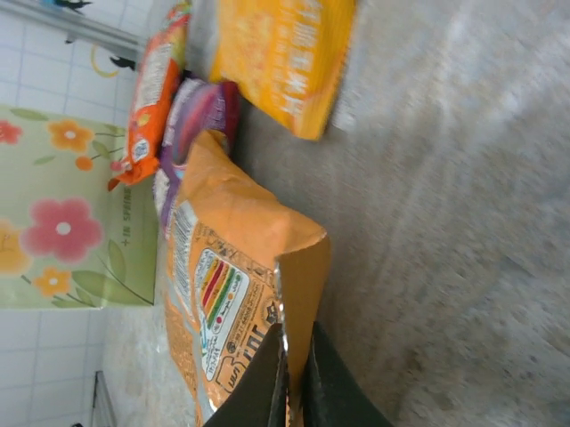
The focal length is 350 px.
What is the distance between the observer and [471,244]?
0.10 metres

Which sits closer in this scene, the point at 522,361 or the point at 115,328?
the point at 522,361

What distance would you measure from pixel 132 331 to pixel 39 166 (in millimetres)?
253

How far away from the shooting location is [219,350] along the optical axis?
119 mm

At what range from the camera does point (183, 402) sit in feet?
0.90

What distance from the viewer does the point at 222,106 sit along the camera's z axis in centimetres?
21.0

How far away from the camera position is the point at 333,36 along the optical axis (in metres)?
0.15

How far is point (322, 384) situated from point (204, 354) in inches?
3.16

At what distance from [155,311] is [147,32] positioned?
53.8 cm

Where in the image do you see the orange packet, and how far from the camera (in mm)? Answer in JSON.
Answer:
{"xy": [223, 267], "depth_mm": 127}

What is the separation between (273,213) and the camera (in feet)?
0.38

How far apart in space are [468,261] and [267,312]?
5.9 centimetres

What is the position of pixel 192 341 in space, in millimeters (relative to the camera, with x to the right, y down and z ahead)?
(-42, 56, 152)

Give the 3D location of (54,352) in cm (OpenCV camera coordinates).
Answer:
(-47.8, 28.4, 70.5)

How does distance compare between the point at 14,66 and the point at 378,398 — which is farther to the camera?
the point at 14,66

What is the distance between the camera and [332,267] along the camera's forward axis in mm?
143

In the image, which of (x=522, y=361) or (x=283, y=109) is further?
(x=283, y=109)

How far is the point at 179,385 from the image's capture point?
0.945ft
